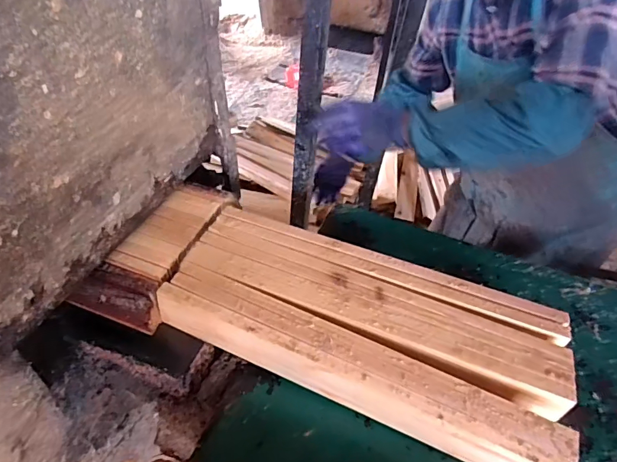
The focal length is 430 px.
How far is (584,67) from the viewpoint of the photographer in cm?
59.1

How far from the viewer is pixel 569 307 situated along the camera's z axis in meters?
0.698

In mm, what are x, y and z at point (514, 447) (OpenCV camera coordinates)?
(226, 237, 466)

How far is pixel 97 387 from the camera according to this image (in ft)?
2.007

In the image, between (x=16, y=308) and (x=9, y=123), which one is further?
(x=16, y=308)

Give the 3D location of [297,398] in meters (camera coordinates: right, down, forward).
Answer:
(-0.014, 0.221, 0.566)

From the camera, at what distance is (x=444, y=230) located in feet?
3.650

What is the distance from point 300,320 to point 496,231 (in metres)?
0.597

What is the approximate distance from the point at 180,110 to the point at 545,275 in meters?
0.669

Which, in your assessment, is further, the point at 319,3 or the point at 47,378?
the point at 319,3

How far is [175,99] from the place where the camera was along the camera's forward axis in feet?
2.013

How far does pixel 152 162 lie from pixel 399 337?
415mm

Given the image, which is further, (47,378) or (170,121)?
(170,121)

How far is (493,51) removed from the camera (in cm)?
76.3

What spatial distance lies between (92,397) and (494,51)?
33.87 inches

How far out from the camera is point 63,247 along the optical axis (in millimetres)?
499

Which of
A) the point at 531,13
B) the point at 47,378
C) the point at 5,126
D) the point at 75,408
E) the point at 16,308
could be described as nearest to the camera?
the point at 5,126

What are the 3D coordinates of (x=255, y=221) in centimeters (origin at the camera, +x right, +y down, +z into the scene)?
(-8.2, -1.5, 67.2)

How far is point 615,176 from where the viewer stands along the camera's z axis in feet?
2.553

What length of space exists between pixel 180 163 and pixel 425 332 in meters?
0.442

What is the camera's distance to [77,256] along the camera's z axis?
1.720 feet

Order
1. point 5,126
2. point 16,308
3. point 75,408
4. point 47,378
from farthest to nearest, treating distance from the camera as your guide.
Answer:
point 75,408 → point 47,378 → point 16,308 → point 5,126

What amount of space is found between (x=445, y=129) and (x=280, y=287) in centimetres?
35.1
